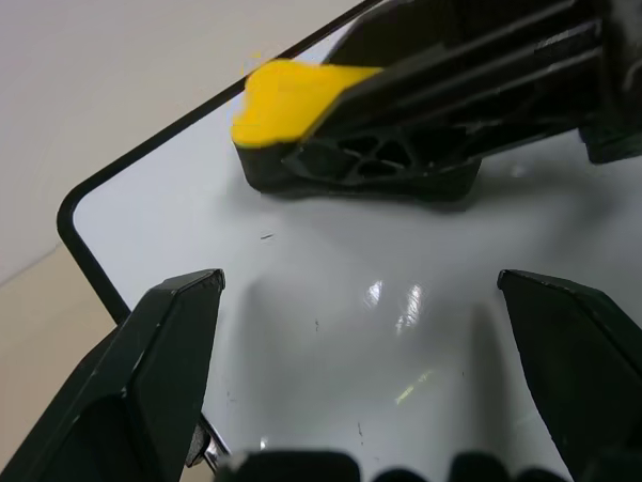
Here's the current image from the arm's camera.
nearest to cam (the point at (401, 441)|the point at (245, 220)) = point at (401, 441)
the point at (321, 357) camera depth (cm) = 11.1
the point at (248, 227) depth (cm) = 13.0
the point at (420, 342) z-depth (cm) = 11.0
